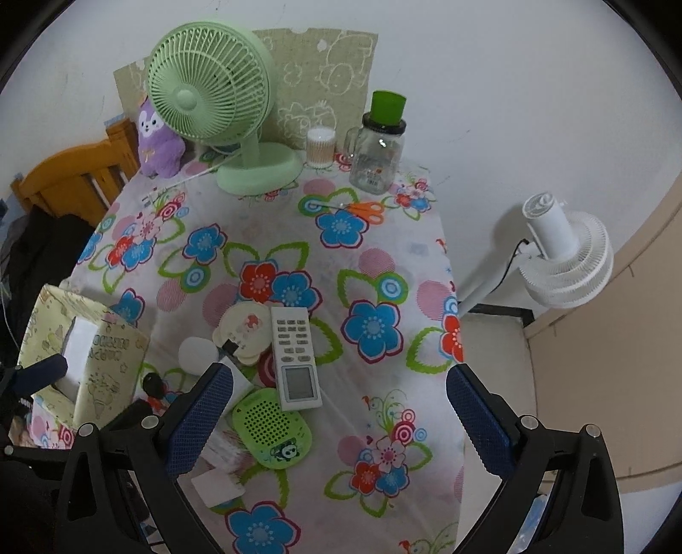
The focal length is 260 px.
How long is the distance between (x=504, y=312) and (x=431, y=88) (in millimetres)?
1167

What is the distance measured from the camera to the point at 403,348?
0.320 m

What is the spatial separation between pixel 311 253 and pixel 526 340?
1336 mm

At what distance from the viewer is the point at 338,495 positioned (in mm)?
225

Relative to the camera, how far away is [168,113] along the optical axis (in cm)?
25.0

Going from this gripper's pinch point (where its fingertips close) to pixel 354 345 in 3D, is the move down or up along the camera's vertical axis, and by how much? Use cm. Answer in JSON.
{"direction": "down", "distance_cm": 3.0}

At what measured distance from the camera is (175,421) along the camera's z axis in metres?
0.066

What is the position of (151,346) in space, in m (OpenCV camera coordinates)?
(-0.254, 0.074, 0.285)

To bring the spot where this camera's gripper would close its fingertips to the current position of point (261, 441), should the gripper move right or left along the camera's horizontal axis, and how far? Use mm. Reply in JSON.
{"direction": "left", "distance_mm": 86}

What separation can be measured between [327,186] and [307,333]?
0.965 feet

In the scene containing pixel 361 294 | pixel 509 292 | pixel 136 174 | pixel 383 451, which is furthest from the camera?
pixel 509 292

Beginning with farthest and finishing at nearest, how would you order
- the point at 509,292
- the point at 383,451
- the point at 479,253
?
the point at 509,292
the point at 479,253
the point at 383,451

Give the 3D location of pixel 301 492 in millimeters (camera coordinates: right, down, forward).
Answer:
(-41, 220, 224)

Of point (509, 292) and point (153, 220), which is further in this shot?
point (509, 292)

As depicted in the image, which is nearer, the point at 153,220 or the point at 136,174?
the point at 153,220

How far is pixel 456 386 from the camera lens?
0.097 meters

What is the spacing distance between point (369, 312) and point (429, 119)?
426 millimetres

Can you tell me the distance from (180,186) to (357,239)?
387 mm

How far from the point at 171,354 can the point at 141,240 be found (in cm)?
23.9

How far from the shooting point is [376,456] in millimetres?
252

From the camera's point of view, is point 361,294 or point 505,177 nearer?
point 361,294

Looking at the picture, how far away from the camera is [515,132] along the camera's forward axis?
1.342 ft

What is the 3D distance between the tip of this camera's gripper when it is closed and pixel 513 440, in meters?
0.090

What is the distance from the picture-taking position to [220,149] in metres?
0.471

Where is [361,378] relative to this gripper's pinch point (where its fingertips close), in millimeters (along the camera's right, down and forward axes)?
(25, 66, 168)

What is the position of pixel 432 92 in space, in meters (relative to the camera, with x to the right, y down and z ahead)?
(0.183, -0.393, 0.382)

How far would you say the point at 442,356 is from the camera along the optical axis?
12.51 inches
